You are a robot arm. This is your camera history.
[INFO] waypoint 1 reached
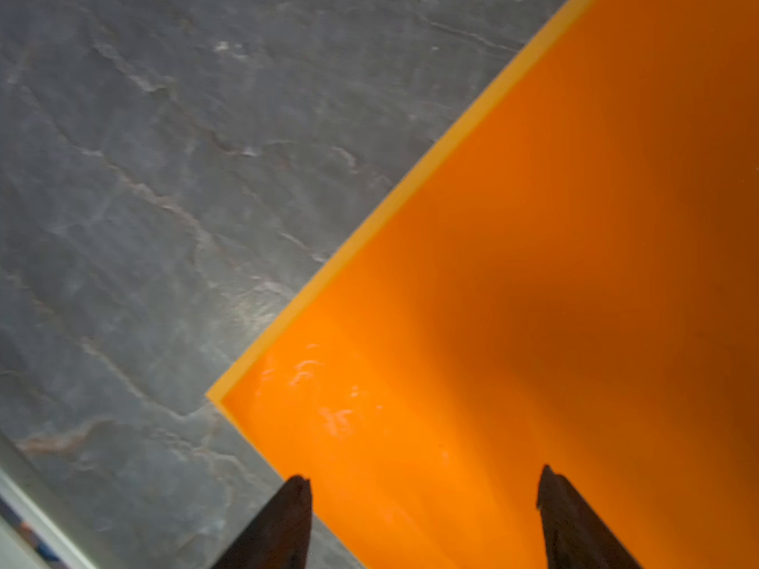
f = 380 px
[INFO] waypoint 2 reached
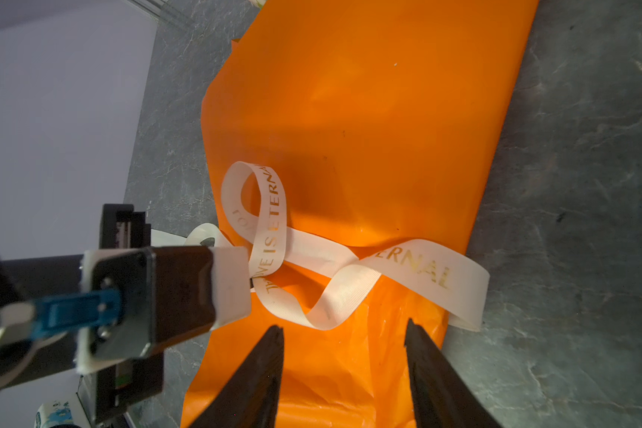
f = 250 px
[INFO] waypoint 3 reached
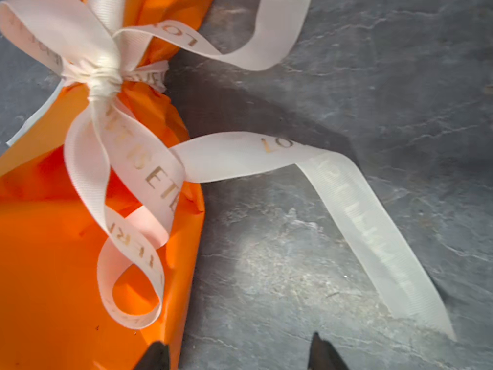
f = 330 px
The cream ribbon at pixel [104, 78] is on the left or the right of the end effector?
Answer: left
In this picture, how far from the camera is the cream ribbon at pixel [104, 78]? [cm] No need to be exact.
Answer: roughly 15 centimetres
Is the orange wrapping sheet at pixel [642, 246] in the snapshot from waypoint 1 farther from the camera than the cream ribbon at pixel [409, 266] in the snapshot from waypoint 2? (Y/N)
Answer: Y
